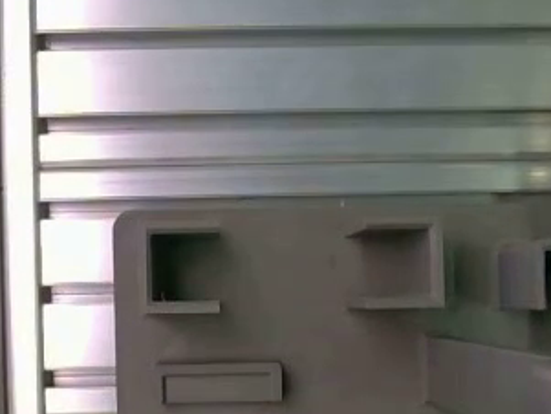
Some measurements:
In this picture, how far from the camera is the spot at column 434, row 334 in centimetres?
34.2
Is the distance from the camera to the spot at column 149, row 248 smaller than the distance from the camera to the spot at column 271, row 184? Yes or no?
Yes.
how far away is the spot at column 359, row 90 from the spot at column 420, row 96
(Unit: centimetres)
2.9
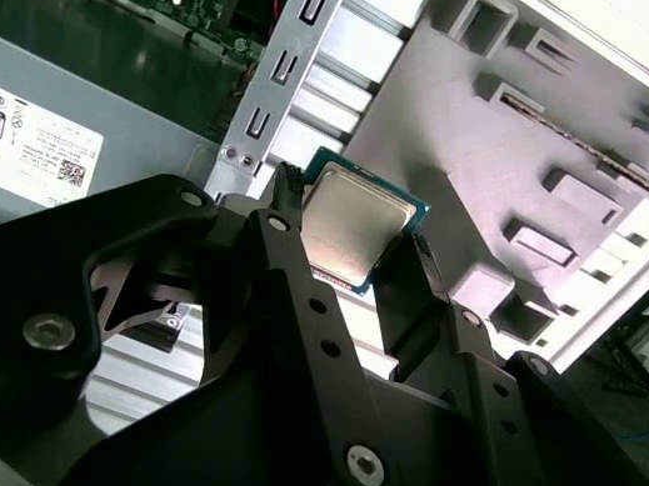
In this picture, how far from the camera is the spot at column 509, row 210 in centimetres?
38.3
Is the distance from the camera to the spot at column 8, row 89 smaller than the distance from the camera to the spot at column 171, row 198? Yes or no?
No.
how far away is the spot at column 509, row 20 from the spot at column 129, row 264
(Unit: centimetres)
27.0
